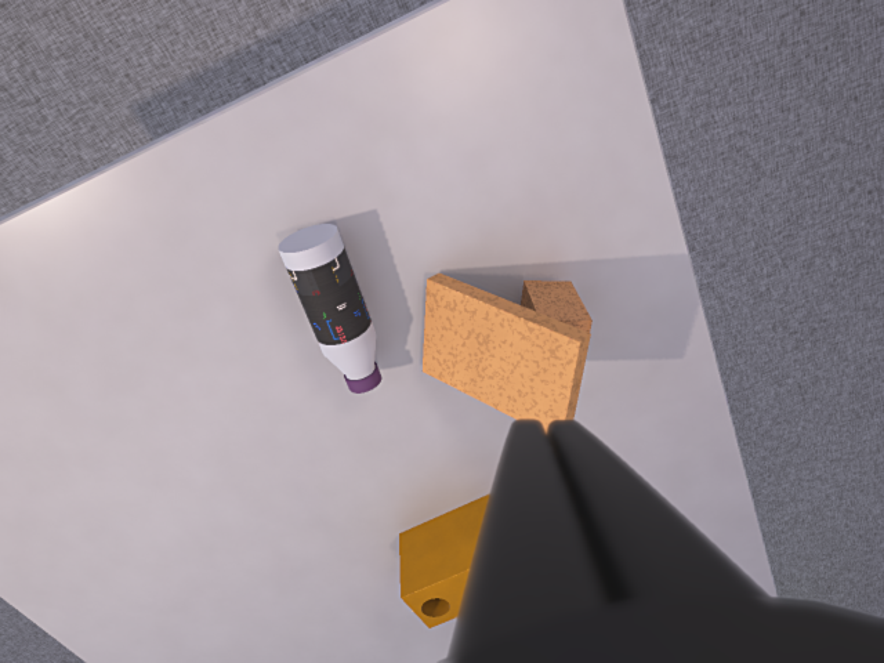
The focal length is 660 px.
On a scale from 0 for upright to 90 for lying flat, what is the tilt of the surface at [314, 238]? 0 degrees
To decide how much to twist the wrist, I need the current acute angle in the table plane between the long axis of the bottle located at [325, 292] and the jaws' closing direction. 76 degrees
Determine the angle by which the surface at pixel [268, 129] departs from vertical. 90 degrees
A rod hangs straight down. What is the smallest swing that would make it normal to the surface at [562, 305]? 90 degrees
